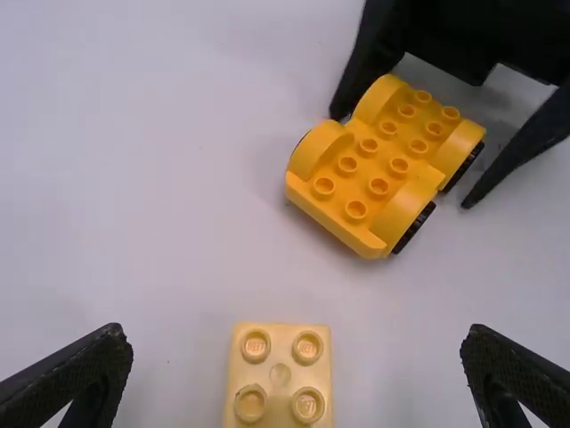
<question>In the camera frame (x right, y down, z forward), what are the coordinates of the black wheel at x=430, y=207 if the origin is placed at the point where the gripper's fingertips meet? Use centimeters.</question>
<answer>(5.4, -3.8, 4.2)</answer>
